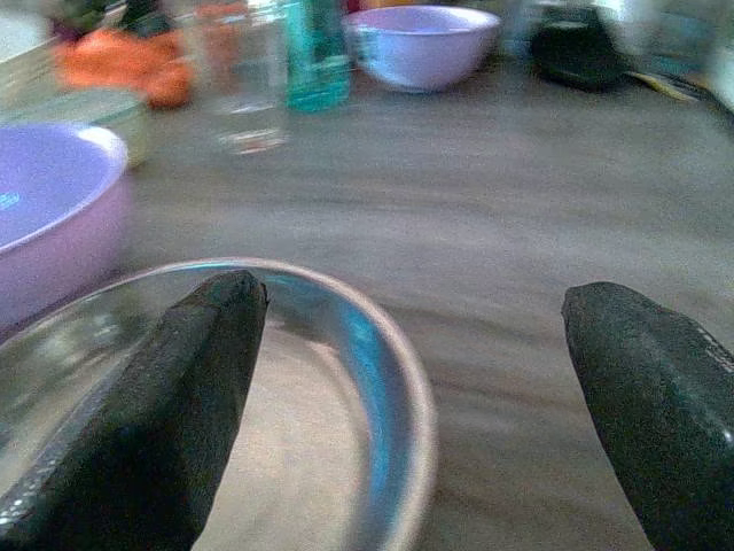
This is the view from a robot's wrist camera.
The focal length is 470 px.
### Tell me how far into the scene the point at <446, 347> sits, measured from the camera. Tell me briefly.
The range from the camera to the point at <446, 347> is 0.182 m.

### Would you say the point at <18, 357> lies more than 0.31 m from where the camera is? Return a boolean.
false

### I'd like the distance from the camera to the point at <343, 402>. Tell me briefly.
The point at <343, 402> is at a depth of 0.155 m.

### Estimate depth: the point at <217, 74>. Tell me briefly.
The camera is separated from the point at <217, 74> by 0.316 m.

